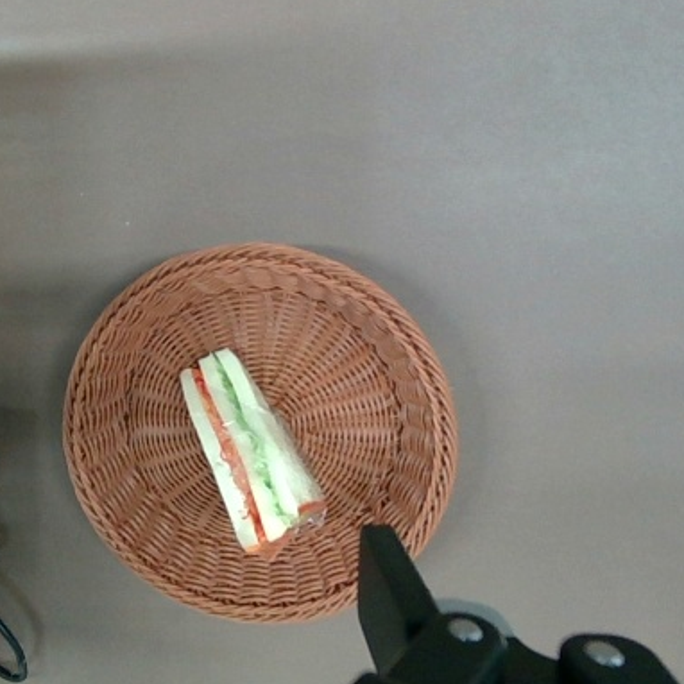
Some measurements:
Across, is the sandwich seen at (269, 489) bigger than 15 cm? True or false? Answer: false
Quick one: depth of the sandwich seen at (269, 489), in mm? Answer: 458 mm or so.
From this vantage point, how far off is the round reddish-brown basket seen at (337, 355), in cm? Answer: 53.3 cm from the camera.
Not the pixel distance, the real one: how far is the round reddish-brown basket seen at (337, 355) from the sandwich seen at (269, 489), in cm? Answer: Roughly 12.4 cm in a straight line.
